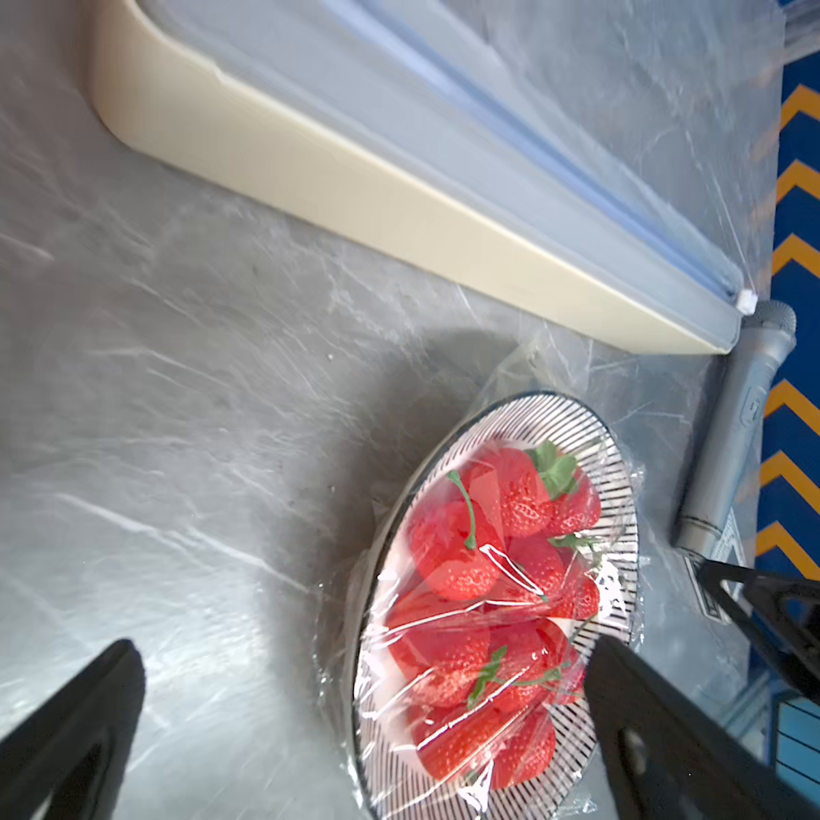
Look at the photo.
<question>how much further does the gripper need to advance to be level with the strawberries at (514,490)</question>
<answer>4in along the approach axis.</answer>
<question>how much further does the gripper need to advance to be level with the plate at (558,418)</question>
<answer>5in along the approach axis.</answer>
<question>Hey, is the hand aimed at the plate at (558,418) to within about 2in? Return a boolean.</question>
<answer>false</answer>
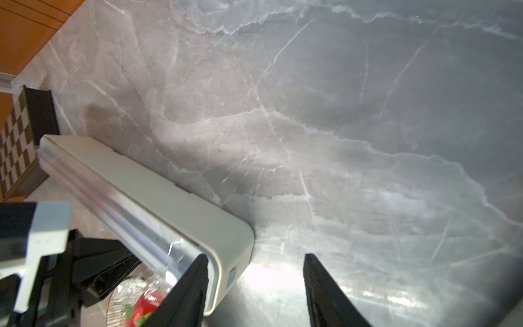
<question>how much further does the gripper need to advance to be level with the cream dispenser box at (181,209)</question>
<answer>3in along the approach axis.</answer>
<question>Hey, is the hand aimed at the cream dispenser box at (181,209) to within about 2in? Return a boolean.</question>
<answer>false</answer>
